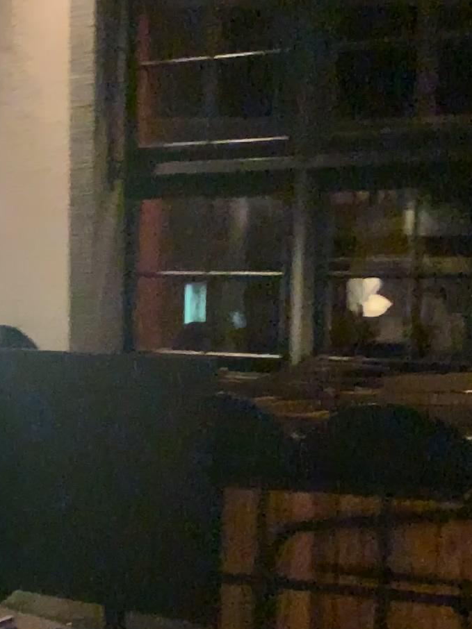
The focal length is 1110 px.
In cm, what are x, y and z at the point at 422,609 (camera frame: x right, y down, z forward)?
(48, 76, 285)

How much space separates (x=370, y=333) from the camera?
13.6ft

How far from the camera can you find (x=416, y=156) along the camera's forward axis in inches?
158

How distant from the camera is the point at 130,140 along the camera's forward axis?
4451 millimetres

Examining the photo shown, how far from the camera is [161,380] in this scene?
10.6ft

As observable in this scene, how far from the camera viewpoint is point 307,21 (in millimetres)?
4185

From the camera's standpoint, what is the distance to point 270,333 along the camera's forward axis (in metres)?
4.27

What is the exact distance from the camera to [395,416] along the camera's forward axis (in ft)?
10.2

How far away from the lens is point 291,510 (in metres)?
2.98

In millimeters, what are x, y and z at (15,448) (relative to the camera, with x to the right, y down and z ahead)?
(-702, 425, 3482)

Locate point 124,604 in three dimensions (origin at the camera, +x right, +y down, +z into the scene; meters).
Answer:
(-0.34, 0.89, 3.36)

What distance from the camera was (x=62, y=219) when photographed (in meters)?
4.31
